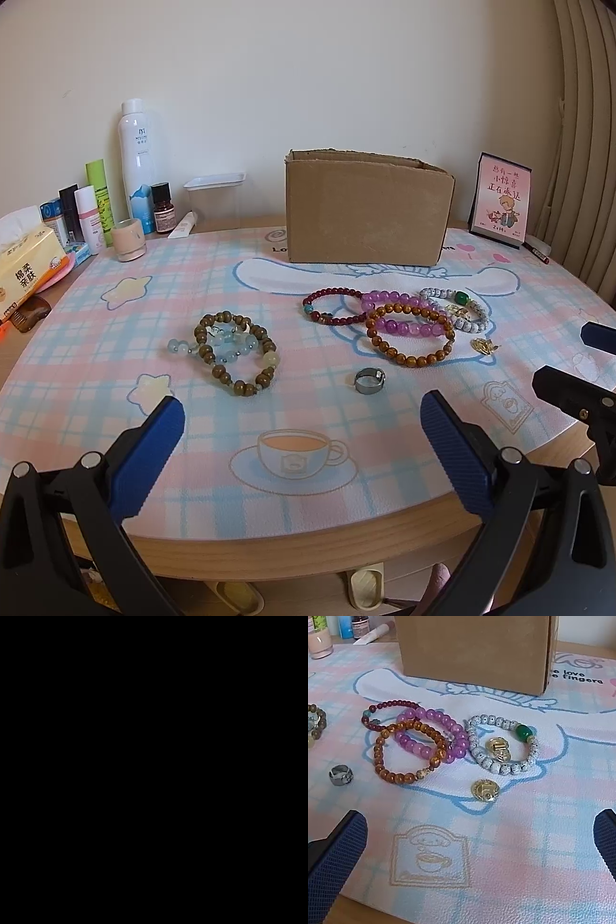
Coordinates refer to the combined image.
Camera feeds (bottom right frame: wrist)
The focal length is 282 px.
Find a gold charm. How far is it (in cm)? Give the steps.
Pixel: (485, 790)
Endpoints: (470, 789), (499, 792)
Apparent size = √((499 − 470)² + (792 − 789)²) = 29 px
Actual size ≈ 2.1 cm
Depth = focal length × actual size ÷ apparent size = 282 × 2.1 ÷ 29 = 20.4 cm
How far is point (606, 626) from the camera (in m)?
0.45
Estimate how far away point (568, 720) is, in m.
0.26
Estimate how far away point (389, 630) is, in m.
0.53
